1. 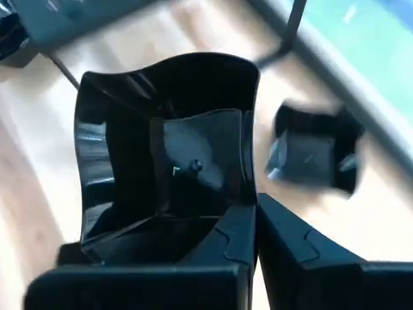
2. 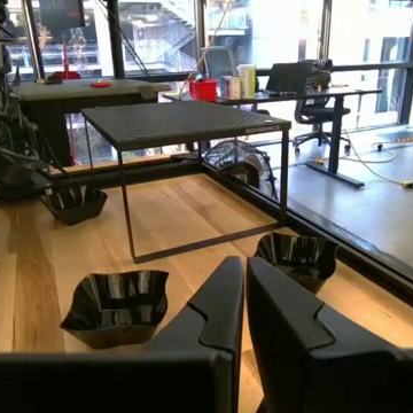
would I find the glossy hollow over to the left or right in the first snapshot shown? Right.
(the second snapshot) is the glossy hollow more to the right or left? Left.
